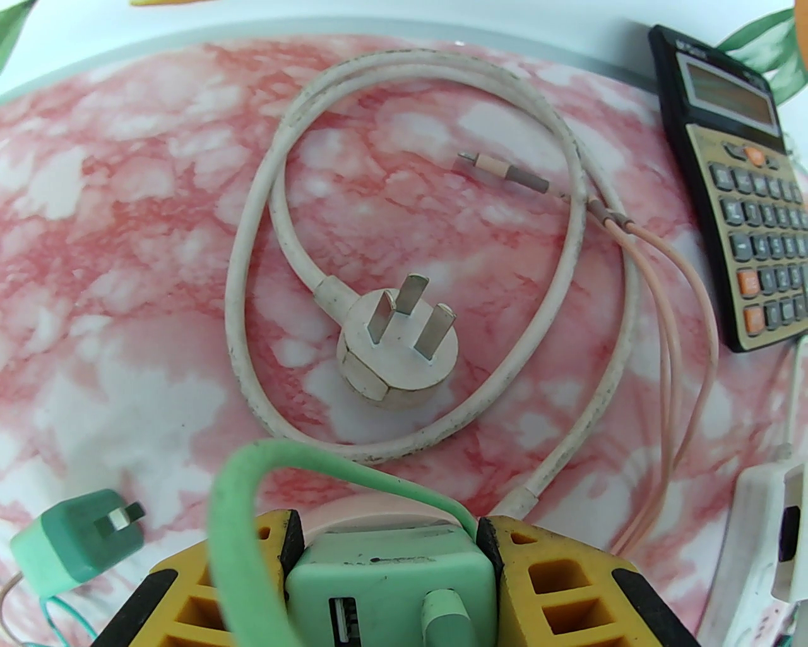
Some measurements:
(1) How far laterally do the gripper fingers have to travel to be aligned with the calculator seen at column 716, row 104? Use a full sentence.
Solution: The lateral offset of the calculator seen at column 716, row 104 from the gripper fingertips is 7.8 inches to the right.
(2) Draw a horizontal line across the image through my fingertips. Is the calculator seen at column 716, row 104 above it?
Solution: Yes.
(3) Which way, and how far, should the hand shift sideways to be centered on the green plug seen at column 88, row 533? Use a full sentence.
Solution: To line the gripper up with the green plug seen at column 88, row 533, it needs to move 3.6 inches to the left.
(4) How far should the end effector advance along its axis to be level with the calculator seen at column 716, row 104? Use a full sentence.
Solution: The gripper's remaining advance to be level with the calculator seen at column 716, row 104 is 5.2 inches.
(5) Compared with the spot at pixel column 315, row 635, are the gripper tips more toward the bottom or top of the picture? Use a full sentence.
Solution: The gripper tips are closer to the top edge than the spot at pixel column 315, row 635.
